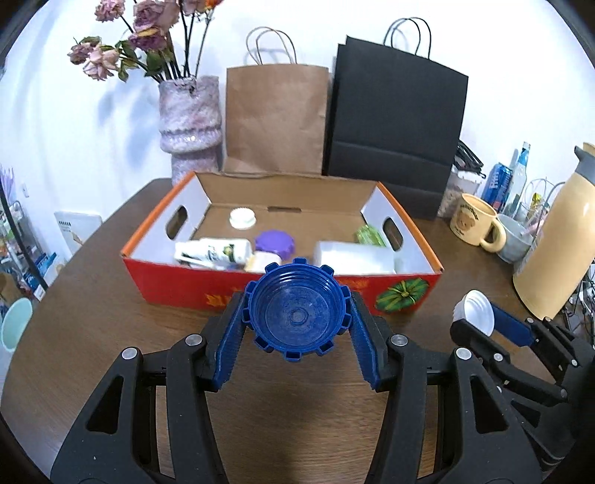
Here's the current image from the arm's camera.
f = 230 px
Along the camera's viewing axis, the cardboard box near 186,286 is 19.5 centimeters out.
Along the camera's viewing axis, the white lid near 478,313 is 12.6 centimeters out.
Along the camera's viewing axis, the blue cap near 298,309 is 11.6 centimeters out.
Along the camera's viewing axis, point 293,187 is 37.9 centimeters out.
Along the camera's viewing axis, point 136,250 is 19.5 centimeters out.
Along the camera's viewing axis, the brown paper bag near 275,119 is 38.9 centimeters out.
